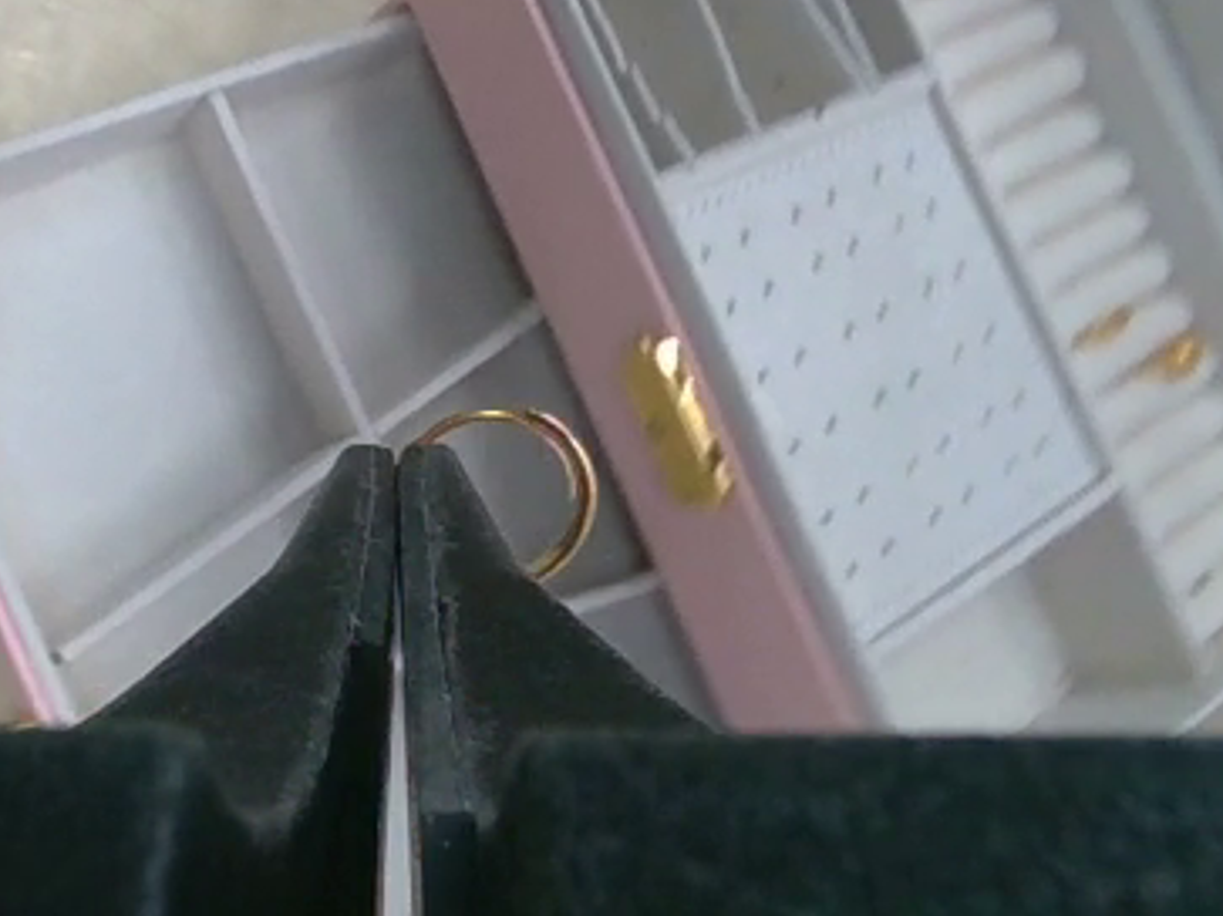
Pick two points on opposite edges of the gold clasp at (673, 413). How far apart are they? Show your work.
True size ~ 3.7 cm
Endpoints: (643, 336), (709, 506)
Size in pixels = sqrt((709 - 643)**2 + (506 - 336)**2) = 182 px
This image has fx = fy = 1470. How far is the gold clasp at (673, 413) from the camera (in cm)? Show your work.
Distance = focal length * true size / size in pixels = 1470 * 3.7 / 182 = 29.9 cm
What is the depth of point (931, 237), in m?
0.339
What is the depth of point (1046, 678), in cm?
36.5
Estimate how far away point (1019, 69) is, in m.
0.376
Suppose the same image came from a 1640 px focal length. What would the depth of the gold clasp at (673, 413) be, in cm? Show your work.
Distance = focal length * true size / size in pixels = 1640 * 3.7 / 182 = 33.3 cm
